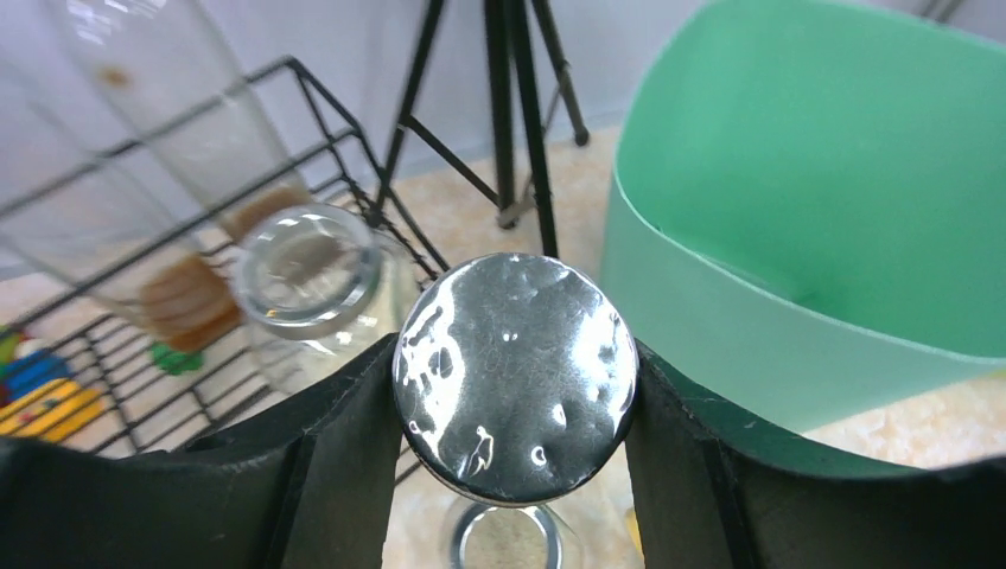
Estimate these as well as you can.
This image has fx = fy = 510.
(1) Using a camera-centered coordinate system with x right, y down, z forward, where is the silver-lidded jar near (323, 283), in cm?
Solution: (-9.1, 0.0, 24.6)
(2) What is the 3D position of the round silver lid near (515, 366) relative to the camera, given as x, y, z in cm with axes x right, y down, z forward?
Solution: (0.1, 1.8, 11.5)
